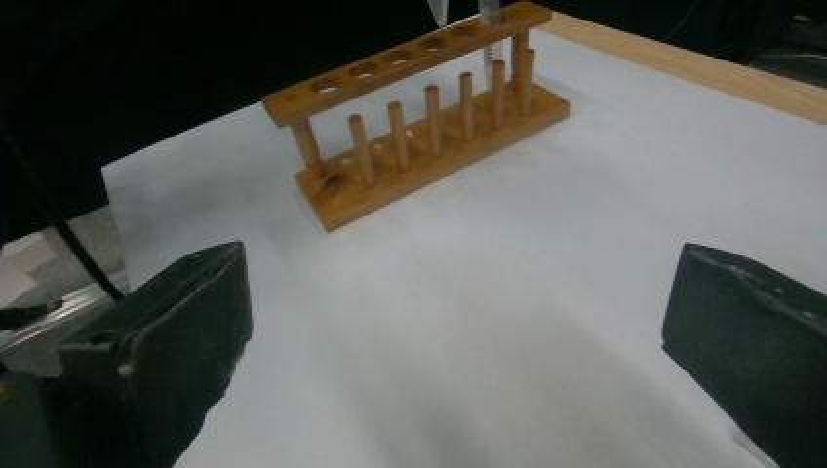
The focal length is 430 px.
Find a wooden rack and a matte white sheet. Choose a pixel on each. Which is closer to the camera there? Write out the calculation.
Wooden rack: at (352, 182), depth ≈ 33.2 cm
Matte white sheet: at (455, 346), depth ≈ 24.1 cm
Depths: 24.1 < 33.2
Closer: matte white sheet
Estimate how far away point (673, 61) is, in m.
0.46
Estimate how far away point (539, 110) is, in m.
0.37
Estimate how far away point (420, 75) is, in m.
0.47
